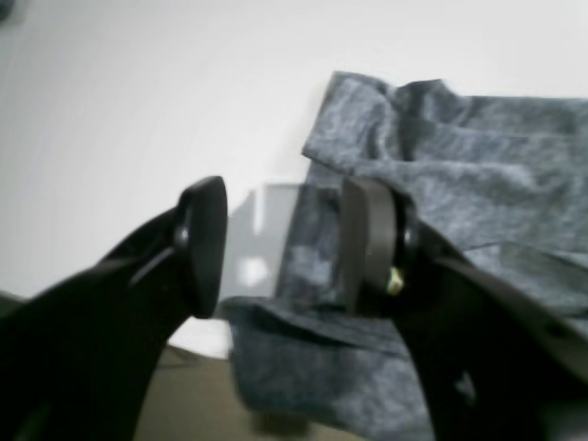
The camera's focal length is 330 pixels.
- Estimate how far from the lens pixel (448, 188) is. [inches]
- 8.9 inches
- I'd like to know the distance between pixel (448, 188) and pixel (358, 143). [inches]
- 2.8 inches
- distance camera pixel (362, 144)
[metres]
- 0.247 metres
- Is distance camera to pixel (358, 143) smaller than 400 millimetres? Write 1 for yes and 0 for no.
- 1
